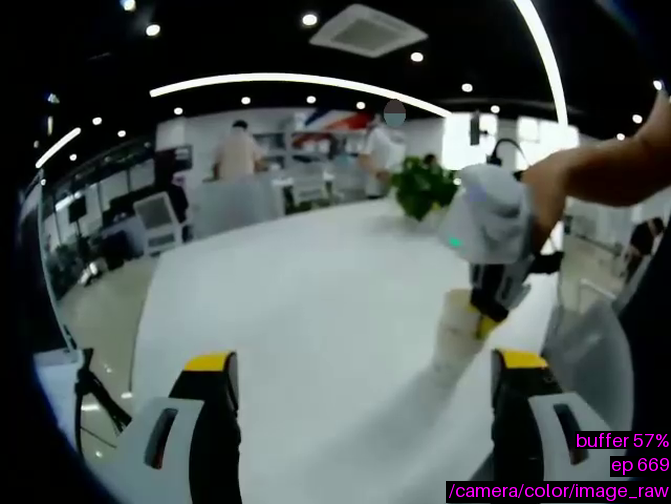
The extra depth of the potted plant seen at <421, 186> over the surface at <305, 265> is one hundred two millimetres.
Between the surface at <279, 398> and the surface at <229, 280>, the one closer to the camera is the surface at <279, 398>.
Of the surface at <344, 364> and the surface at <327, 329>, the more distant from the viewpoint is the surface at <327, 329>.
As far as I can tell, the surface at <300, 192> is two thousand eight hundred sixty-three millimetres from the camera.
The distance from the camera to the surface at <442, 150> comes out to five thousand six hundred twenty-three millimetres.
